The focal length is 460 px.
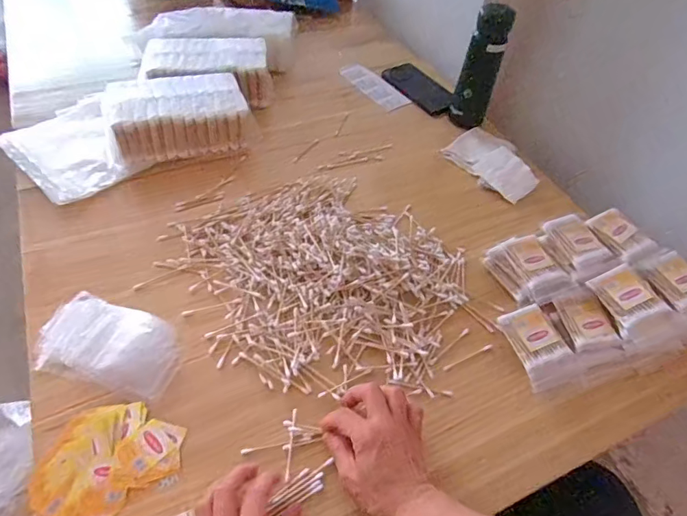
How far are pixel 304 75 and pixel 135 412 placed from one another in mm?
651

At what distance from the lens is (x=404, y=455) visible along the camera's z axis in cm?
40.5

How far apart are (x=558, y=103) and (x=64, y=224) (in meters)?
0.74

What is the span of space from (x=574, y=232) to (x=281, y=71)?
0.59m

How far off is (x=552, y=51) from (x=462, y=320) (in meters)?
0.45

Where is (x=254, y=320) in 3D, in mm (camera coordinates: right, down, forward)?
(-102, 72, 524)

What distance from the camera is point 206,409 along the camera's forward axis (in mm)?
464

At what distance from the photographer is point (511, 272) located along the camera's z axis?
1.850 ft

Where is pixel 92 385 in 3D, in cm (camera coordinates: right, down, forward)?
(-25.1, 12.7, 46.0)

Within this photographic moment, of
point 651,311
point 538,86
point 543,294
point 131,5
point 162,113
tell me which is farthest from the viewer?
point 131,5

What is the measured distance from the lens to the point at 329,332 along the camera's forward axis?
516 mm

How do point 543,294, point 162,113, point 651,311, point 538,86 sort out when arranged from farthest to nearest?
point 538,86 → point 162,113 → point 543,294 → point 651,311

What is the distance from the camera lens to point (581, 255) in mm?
540

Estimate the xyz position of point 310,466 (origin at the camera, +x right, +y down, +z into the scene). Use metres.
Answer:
(-0.031, 0.197, 0.435)

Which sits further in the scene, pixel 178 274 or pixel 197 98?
pixel 197 98

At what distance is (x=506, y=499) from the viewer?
0.47m

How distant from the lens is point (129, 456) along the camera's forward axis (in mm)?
423

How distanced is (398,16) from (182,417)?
0.92 metres

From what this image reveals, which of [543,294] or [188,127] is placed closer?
[543,294]

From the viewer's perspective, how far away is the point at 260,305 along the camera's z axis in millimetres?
537

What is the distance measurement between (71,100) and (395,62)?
61.8 cm

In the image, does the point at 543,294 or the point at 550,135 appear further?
the point at 550,135

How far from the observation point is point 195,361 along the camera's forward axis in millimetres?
492
